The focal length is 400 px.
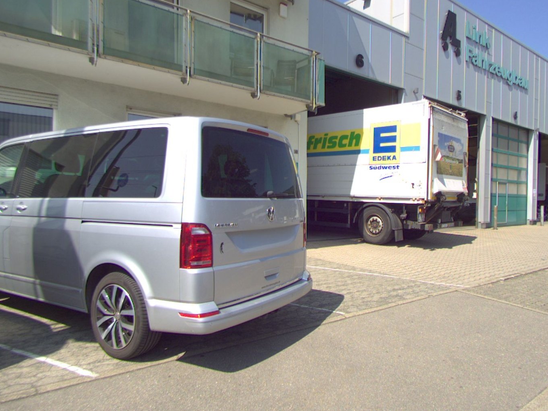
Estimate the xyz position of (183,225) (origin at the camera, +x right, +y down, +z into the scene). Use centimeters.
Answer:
(-65, 14, 292)

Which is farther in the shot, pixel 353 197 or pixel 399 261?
pixel 353 197

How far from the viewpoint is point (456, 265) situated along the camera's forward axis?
797 cm

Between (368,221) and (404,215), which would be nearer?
(368,221)

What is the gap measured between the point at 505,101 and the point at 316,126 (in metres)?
10.8

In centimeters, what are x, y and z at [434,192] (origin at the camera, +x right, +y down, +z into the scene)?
(388, -31, 961)

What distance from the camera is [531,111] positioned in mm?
19494

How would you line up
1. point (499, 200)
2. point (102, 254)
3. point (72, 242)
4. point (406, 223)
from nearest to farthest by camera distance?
1. point (102, 254)
2. point (72, 242)
3. point (406, 223)
4. point (499, 200)

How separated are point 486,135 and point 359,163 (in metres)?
8.97

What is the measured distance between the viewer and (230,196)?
3.12 m

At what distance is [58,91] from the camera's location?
686 cm

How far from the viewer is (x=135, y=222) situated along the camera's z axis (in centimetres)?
317

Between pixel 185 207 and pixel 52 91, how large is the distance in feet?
17.5

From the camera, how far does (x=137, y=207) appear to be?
314cm

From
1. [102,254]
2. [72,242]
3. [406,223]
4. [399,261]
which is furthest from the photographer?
[406,223]

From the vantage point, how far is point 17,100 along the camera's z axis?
6.57 meters

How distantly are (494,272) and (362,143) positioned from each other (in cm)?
487

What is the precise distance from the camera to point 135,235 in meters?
3.17

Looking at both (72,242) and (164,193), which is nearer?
(164,193)

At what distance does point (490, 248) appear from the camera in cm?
1072

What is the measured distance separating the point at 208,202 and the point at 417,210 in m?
10.5

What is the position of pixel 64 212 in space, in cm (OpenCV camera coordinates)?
(-184, 5, 357)

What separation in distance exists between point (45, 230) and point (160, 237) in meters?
1.45
